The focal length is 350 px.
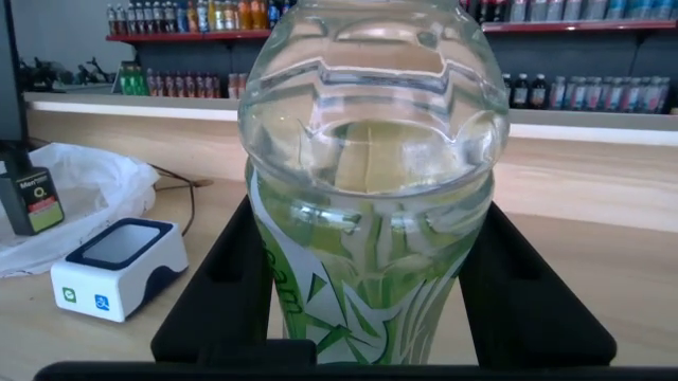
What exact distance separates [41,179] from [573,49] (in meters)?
1.987

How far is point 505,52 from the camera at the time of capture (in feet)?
5.503

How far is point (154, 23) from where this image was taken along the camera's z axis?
6.477 ft

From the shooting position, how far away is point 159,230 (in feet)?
1.368

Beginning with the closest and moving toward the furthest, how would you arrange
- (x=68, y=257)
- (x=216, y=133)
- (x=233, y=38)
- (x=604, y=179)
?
(x=68, y=257) < (x=604, y=179) < (x=216, y=133) < (x=233, y=38)

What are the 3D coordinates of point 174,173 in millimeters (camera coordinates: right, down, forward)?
(-358, -37, 754)

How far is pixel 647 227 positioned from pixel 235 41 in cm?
216.3

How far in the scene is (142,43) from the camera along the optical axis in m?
2.137

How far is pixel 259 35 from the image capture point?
1.948 metres

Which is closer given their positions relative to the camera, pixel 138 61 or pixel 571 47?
pixel 571 47

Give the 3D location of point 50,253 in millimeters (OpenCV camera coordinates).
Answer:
(-364, 80, 434)

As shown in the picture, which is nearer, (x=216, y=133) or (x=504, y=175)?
(x=504, y=175)

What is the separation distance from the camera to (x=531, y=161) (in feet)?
1.703

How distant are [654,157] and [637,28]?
4.850ft

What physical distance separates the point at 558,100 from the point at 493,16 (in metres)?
0.504

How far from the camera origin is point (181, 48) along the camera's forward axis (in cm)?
216.4

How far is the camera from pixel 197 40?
2121 millimetres

